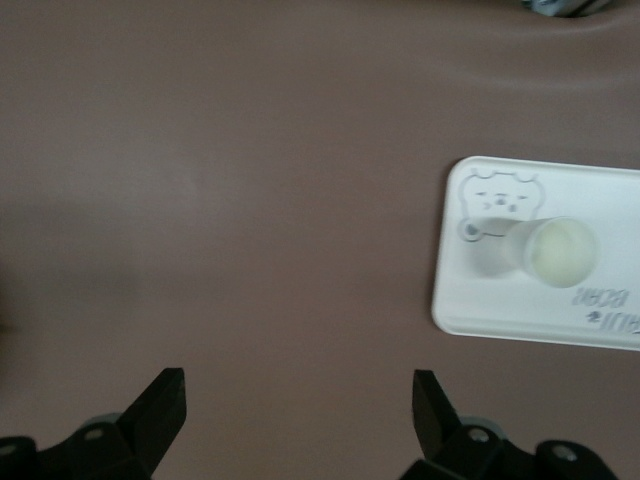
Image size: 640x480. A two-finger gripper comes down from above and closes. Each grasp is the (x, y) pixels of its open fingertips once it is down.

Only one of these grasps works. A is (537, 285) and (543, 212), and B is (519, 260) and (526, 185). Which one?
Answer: A

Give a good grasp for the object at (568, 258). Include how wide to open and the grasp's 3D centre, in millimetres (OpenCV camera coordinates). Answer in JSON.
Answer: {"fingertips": [[543, 285], [544, 212]], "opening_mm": 90, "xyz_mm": [269, 6, 470]}

